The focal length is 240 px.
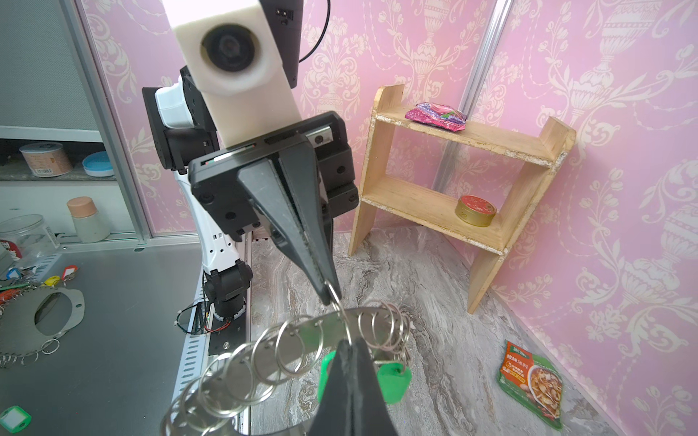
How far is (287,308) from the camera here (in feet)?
2.042

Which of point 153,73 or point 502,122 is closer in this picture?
point 153,73

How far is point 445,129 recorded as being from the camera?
541mm

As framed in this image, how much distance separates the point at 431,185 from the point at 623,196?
563 millimetres

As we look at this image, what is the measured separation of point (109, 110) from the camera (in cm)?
56.6

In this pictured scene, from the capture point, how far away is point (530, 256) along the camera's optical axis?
69.1 centimetres

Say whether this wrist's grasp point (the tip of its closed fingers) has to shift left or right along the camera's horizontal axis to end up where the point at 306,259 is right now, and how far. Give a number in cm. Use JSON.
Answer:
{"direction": "left", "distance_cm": 2.0}

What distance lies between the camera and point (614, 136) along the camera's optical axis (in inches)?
20.28

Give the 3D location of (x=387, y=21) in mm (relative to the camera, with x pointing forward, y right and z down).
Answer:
(665, 99, -486)

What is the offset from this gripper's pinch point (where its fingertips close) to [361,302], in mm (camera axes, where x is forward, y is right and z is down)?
(577, 30, 181)

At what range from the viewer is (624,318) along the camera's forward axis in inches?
20.21

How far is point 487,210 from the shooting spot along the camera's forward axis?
0.659 metres

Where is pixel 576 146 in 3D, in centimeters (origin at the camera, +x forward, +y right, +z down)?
(57.9, 53.3, -14.8)

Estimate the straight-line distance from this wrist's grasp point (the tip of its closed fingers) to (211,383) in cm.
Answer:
5.6

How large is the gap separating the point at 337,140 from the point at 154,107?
388 millimetres

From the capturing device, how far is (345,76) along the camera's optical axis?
703 millimetres

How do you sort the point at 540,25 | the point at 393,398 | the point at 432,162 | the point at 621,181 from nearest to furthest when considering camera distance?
the point at 393,398, the point at 621,181, the point at 540,25, the point at 432,162

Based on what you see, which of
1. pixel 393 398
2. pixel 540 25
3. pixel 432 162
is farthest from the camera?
pixel 432 162

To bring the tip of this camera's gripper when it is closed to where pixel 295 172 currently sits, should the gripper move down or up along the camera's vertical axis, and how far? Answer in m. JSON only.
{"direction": "up", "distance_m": 0.071}

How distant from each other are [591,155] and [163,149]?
2.847 ft

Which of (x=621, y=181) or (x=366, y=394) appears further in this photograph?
(x=621, y=181)

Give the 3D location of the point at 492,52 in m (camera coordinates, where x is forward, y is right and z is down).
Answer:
(0.766, 0.442, -0.470)

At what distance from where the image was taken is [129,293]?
23.16 inches

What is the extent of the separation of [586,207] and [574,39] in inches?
14.51

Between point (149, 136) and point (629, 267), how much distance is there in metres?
1.134

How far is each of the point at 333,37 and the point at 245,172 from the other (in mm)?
654

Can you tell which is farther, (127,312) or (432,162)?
(432,162)
